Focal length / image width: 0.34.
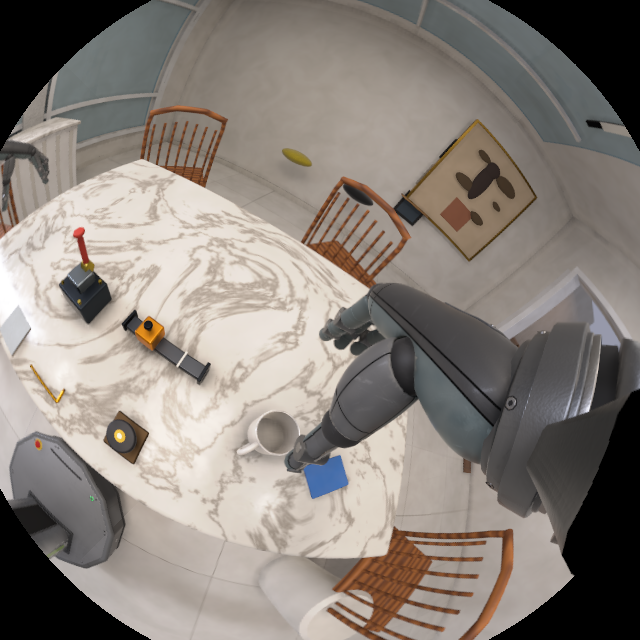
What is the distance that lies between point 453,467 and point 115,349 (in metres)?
2.62

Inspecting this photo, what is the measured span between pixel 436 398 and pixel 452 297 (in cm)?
374.6

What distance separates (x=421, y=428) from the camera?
164.6cm

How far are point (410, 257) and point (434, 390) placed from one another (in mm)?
3237

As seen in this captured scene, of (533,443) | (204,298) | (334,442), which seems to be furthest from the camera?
(204,298)

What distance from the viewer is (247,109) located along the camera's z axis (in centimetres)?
182.2

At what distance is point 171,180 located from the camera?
65.0cm

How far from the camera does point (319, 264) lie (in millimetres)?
816

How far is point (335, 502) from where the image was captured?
368 millimetres

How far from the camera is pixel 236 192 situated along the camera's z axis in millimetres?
2171

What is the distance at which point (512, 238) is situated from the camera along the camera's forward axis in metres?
2.11

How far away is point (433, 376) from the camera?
0.07m

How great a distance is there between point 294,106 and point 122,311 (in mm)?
2984

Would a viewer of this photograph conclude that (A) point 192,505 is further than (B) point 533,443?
Yes

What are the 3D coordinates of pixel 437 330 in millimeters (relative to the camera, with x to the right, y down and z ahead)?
(44, 4, 73)

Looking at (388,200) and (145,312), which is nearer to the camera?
(145,312)

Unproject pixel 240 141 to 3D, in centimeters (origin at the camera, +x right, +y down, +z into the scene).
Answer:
(-111.2, -249.7, 218.4)

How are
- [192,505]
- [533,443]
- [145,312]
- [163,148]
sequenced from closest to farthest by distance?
[533,443] < [192,505] < [145,312] < [163,148]

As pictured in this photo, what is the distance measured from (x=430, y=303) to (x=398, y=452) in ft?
2.02

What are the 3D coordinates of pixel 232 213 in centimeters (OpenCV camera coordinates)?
(-33.7, -41.0, 72.4)

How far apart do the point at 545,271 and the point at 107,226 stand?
410.2 cm

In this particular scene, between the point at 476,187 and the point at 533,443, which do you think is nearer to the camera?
the point at 533,443

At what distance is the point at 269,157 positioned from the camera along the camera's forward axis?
2324mm
